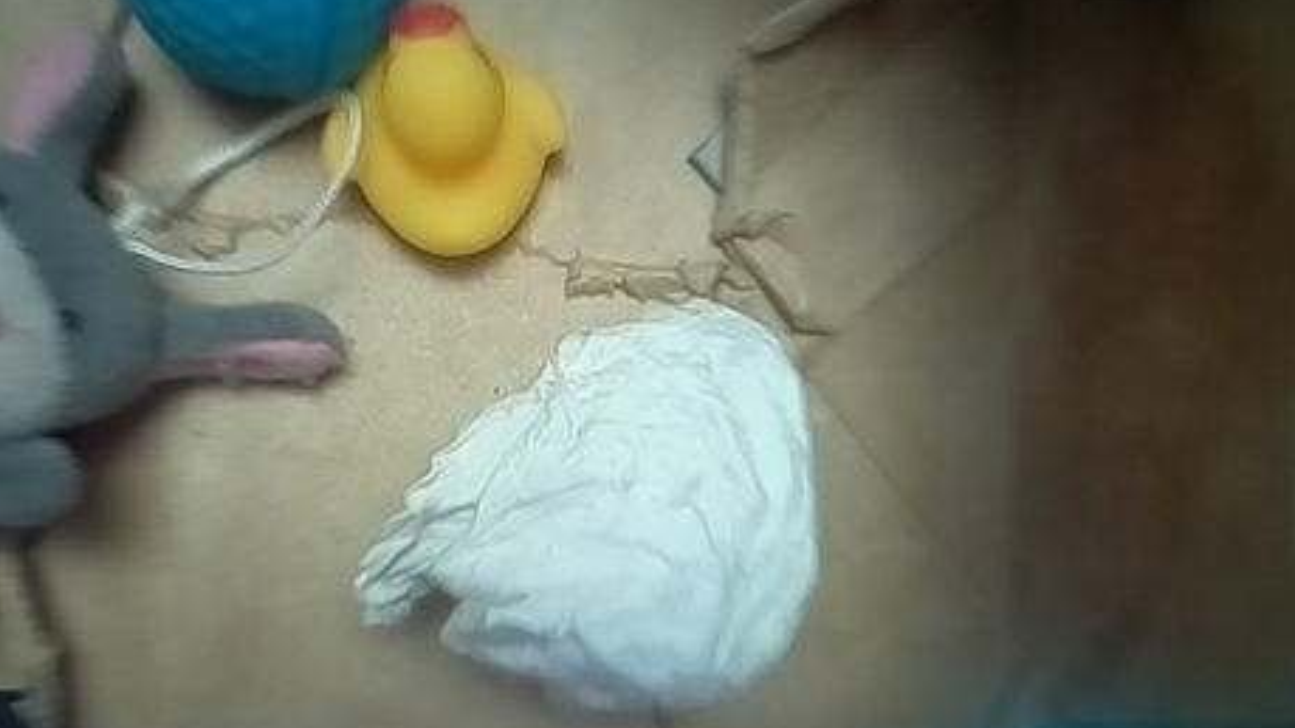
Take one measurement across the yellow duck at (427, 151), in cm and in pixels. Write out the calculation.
Real span ≈ 2.8 cm
Opposite edges: (376, 212), (503, 65)
Span in pixels = √((503 − 376)² + (212 − 65)²) = 194 px
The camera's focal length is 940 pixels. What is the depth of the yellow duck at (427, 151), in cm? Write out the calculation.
Distance = focal length × real span / span in pixels = 940 × 2.8 / 194 = 13.6 cm
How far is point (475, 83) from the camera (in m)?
0.126
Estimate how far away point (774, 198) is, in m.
0.152
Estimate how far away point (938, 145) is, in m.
0.153
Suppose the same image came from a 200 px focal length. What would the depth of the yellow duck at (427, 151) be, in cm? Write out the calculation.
Distance = focal length × real span / span in pixels = 200 × 2.8 / 194 = 2.9 cm
